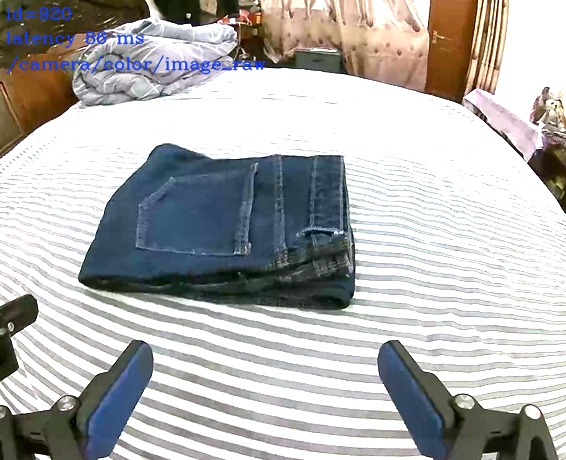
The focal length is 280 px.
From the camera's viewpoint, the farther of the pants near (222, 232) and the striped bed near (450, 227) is the striped bed.
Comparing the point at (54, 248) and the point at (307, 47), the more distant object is the point at (307, 47).
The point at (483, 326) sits 26.3 cm from the camera.
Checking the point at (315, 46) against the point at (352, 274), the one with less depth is the point at (352, 274).
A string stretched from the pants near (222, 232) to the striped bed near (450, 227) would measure 35.2 cm.
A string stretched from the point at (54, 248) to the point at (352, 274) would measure 42.7 cm.
